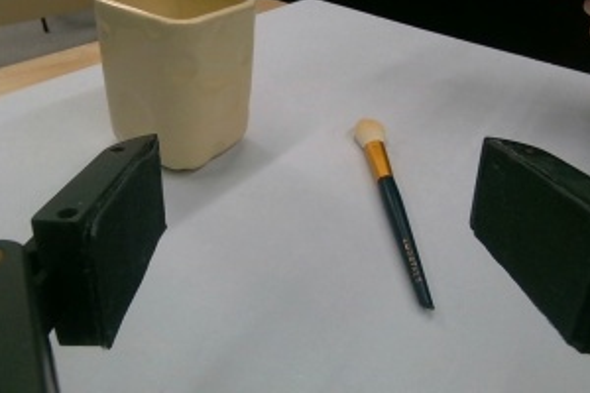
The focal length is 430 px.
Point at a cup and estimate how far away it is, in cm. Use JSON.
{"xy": [176, 22], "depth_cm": 23.7}
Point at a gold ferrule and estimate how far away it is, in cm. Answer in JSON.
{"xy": [374, 148], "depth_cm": 33.2}
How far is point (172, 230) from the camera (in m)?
0.261
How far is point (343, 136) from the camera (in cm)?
36.4
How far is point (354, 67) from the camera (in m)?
0.487
